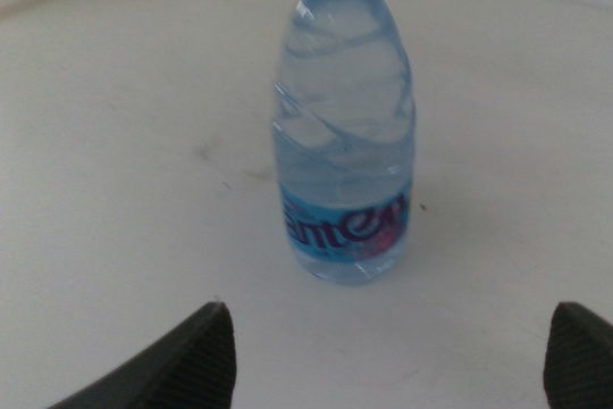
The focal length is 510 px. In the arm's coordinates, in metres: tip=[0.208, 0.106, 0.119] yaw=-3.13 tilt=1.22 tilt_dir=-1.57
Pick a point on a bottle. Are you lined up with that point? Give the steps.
Bottle: pixel (349, 232)
Spot straight below the gripper: below the image
Offset right in the image ≈ -0.011 m
Offset up in the image ≈ 0.097 m
Image right, in the arm's axes = (cos(yaw), sin(yaw)) = (cos(-3.13), sin(-3.13)) = (-1.000, -0.012)
Image up, in the arm's axes = (-sin(yaw), cos(yaw)) = (0.012, -1.000)
Move = offset right × image right + offset up × image up = -0.011 × (-1.000, -0.012) + 0.097 × (0.012, -1.000) = (0.012, -0.097) m
Target = tip + move = (0.208, 0.106) + (0.012, -0.097) = (0.220, 0.009) m
Length of the move = √(0.012² + (-0.097)²) = 0.098 m
Lined up (within 0.02 m)? 0.098 ≥ 0.02, so no
